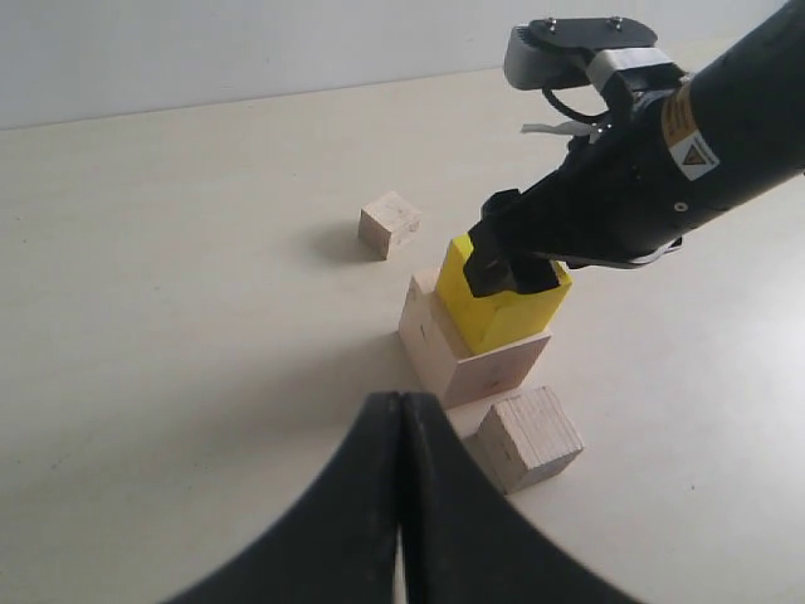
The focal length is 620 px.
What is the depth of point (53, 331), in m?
0.479
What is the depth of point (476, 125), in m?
0.719
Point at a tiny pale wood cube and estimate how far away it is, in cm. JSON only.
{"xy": [390, 219], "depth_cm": 55.2}
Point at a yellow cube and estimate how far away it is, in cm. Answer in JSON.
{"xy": [493, 321], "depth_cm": 39.6}
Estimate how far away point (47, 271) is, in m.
0.512
